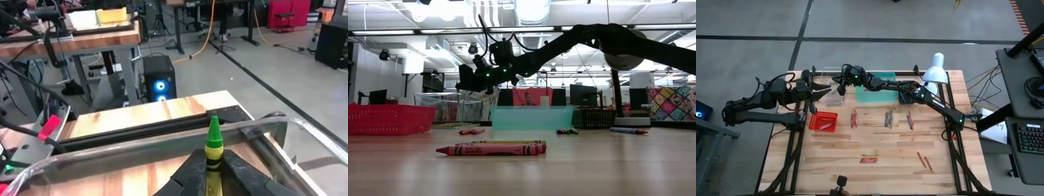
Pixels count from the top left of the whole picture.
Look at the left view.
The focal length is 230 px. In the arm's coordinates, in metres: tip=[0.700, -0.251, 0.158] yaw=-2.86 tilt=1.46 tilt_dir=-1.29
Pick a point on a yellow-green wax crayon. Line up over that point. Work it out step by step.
Yellow-green wax crayon: pixel (212, 156)
Going straight down, the gripper lands at: (217, 161)
Gap right in the image ~ -0.003 m
Gap up in the image ~ -0.006 m, ignoring height (the point only appears above the landing spot because of the viewpoint)
Image right, in the arm's axes = (cos(yaw), sin(yaw)) = (cos(-2.86), sin(-2.86)) = (-0.961, -0.278)
Image up, in the arm's axes = (-sin(yaw), cos(yaw)) = (0.278, -0.961)
Move = gap right * image right + gap up * image up = -0.003 * (-0.961, -0.278) + (-0.006) * (0.278, -0.961) = (0.001, 0.007) m
New position = tip + move = (0.700, -0.251) + (0.001, 0.007) = (0.701, -0.244) m
Length of the move = sqrt(0.001**2 + 0.007**2) = 0.007 m
Lined up before the move (within 0.02 m)? 0.007 < 0.02, so yes
